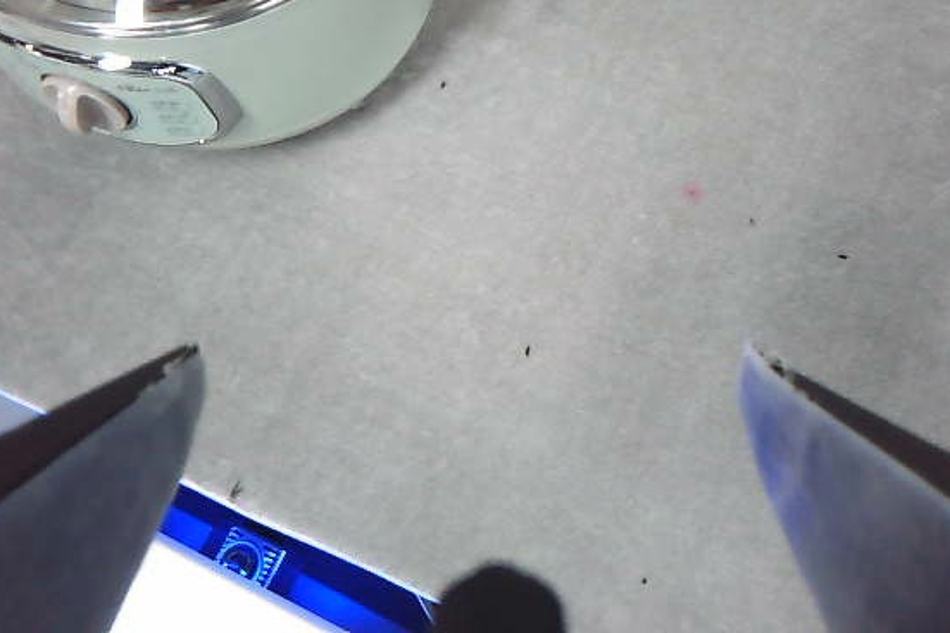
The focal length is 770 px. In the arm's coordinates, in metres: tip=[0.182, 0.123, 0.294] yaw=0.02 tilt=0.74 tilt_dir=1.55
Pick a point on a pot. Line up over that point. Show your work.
Pot: at (295, 19)
Going straight down, the gripper lands at: (460, 465)
Offset right in the picture: about -0.078 m
Offset up in the picture: about 0.177 m
Picture right, in the arm's axes = (cos(yaw), sin(yaw)) = (cos(0.02), sin(0.02)) = (1.000, 0.020)
Picture up, in the arm's axes = (-sin(yaw), cos(yaw)) = (-0.020, 1.000)
Move = offset right * picture right + offset up * picture up = -0.078 * (1.000, 0.020) + 0.177 * (-0.020, 1.000) = (-0.082, 0.175) m
Target = tip + move = (0.182, 0.123) + (-0.082, 0.175) = (0.100, 0.298) m
Distance to move = sqrt((-0.082)^2 + 0.175^2) = 0.193 m
Lined up to begin with (within 0.02 m)? 0.193 >= 0.02, so no
